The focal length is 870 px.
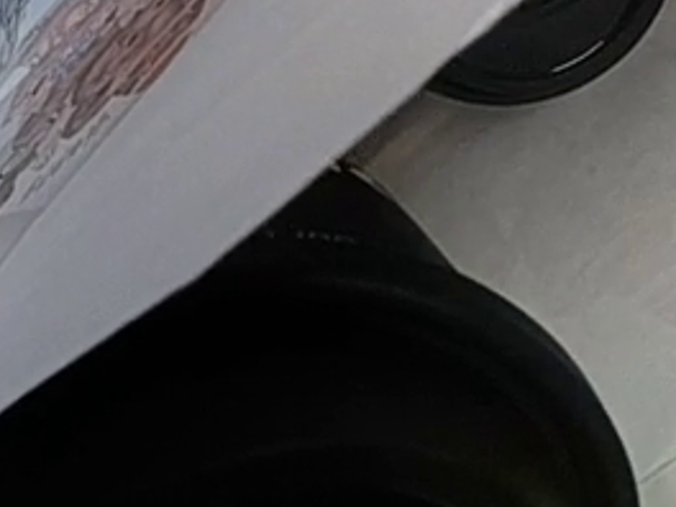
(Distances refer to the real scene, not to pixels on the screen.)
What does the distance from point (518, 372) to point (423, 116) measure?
0.790ft

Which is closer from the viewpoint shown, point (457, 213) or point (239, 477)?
point (239, 477)

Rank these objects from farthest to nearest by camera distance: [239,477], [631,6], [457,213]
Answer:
[457,213]
[631,6]
[239,477]

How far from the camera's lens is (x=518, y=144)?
0.310 metres

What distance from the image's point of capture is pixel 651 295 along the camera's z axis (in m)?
0.285

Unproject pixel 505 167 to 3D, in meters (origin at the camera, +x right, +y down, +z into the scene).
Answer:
(0.061, -0.031, 0.311)

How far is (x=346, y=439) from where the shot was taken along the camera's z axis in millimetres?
81

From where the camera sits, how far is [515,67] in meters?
0.291

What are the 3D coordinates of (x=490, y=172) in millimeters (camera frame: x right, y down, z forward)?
(56, -29, 314)

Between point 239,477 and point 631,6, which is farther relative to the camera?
point 631,6

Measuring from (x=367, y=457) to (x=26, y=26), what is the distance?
16.18 inches

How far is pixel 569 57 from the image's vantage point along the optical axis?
0.945 ft

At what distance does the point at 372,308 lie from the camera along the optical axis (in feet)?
0.304

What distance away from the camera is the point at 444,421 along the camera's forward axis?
0.284 feet

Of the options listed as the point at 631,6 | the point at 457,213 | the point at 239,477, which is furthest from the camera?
the point at 457,213

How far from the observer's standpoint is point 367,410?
0.084 m

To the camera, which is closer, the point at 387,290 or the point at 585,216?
the point at 387,290

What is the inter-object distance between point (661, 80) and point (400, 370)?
0.779 feet

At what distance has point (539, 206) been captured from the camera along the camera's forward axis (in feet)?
1.000

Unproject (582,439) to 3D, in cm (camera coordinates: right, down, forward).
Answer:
(2.9, 2.2, 9.8)

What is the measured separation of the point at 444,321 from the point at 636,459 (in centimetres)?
21.8

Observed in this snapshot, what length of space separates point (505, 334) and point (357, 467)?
2.4 centimetres
